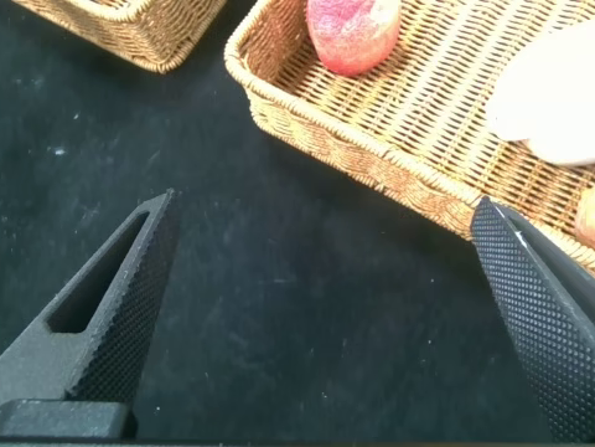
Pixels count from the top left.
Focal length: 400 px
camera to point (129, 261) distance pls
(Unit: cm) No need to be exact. About 9 centimetres.
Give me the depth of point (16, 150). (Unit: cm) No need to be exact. Its depth is about 36 centimetres.
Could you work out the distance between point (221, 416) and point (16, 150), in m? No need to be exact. It's about 0.30 metres.
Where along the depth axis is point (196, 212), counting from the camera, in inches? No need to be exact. Looks like 12 inches.
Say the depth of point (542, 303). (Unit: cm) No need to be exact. That's 9 centimetres.
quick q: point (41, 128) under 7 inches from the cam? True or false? False.
